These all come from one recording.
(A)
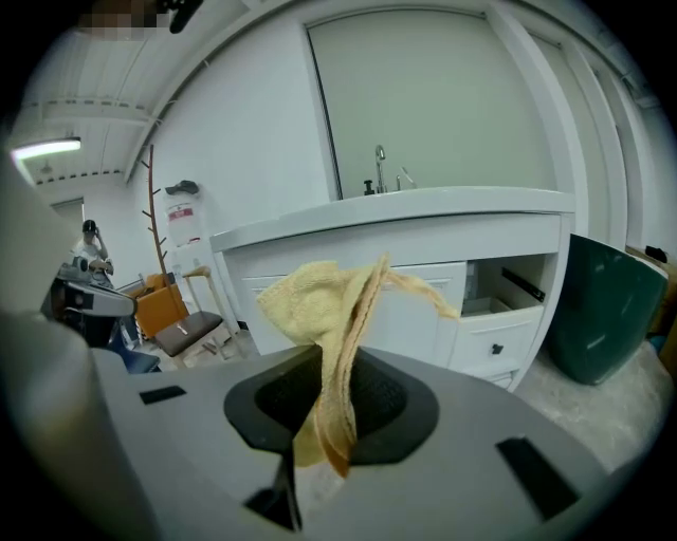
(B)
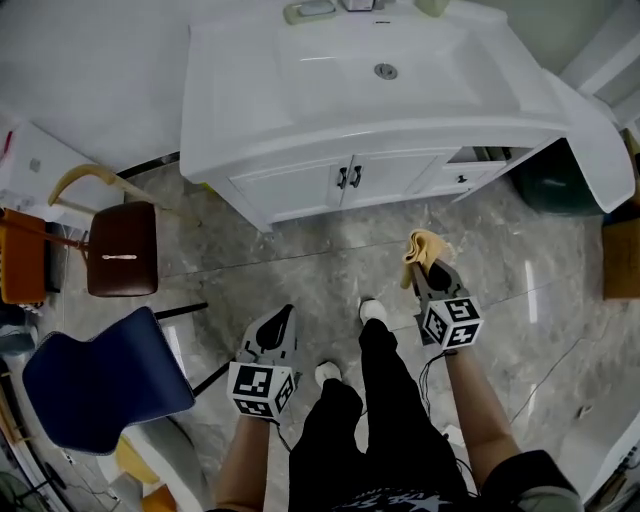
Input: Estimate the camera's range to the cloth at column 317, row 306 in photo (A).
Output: Roughly 9.7 cm.
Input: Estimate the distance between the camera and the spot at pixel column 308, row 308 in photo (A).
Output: About 9.7 cm from the camera.
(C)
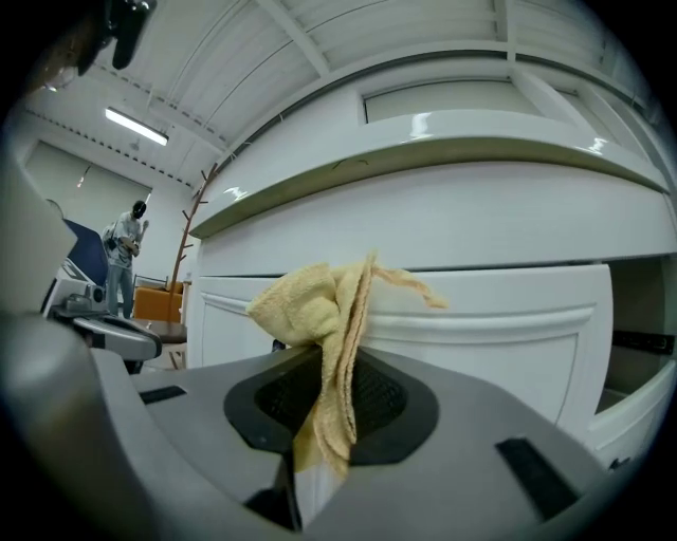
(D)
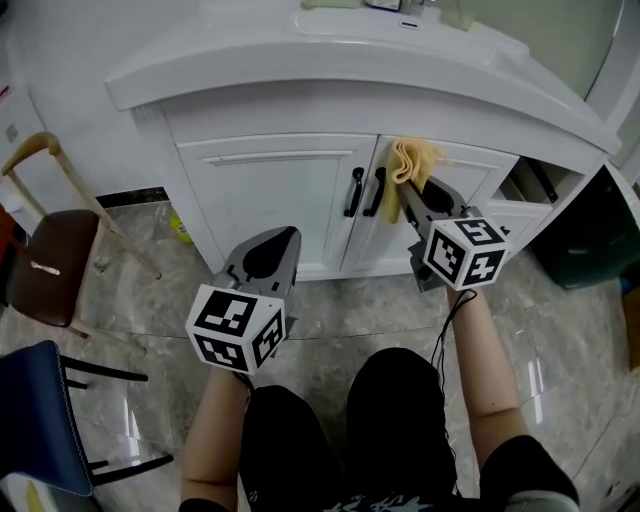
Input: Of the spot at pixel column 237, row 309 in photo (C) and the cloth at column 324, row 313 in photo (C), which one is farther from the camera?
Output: The spot at pixel column 237, row 309 in photo (C) lies farther out.
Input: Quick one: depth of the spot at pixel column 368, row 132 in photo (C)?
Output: Depth: 12.3 cm.
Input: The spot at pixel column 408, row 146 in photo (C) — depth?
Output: It's 10.7 cm away.
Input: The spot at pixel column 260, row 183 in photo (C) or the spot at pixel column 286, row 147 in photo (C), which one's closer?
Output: the spot at pixel column 260, row 183 in photo (C)
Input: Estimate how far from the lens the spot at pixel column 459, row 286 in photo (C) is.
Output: 9.4 cm from the camera.
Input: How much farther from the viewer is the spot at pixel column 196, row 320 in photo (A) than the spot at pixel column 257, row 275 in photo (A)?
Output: Estimated 27.6 cm.
